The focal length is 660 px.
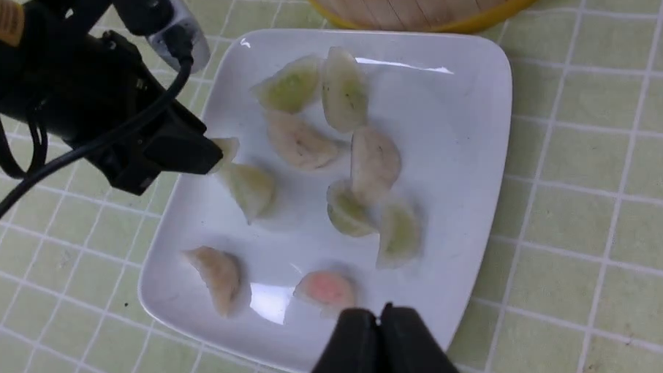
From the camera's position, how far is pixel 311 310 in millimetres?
429

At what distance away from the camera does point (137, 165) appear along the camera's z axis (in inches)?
14.35

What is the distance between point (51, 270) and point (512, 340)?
0.38 meters

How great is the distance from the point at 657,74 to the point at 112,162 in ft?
1.05

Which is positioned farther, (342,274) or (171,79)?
(171,79)

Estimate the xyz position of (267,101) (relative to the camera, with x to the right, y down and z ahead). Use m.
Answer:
(-0.048, -0.063, 0.495)

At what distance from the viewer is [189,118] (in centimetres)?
44.7

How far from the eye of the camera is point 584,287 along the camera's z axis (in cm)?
36.7

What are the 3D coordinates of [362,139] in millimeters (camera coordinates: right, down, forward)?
(21, -31, 440)

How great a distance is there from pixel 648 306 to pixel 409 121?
187 mm

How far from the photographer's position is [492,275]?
1.284 ft

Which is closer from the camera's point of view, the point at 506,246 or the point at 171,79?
the point at 506,246

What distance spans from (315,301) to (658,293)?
198mm

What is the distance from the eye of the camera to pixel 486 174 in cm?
40.0

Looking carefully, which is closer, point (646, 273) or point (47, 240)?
point (646, 273)

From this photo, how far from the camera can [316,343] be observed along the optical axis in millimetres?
420

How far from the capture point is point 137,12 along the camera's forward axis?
34.5cm

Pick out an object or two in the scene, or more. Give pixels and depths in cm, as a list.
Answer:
- plate [458, 129]: 42.9 cm
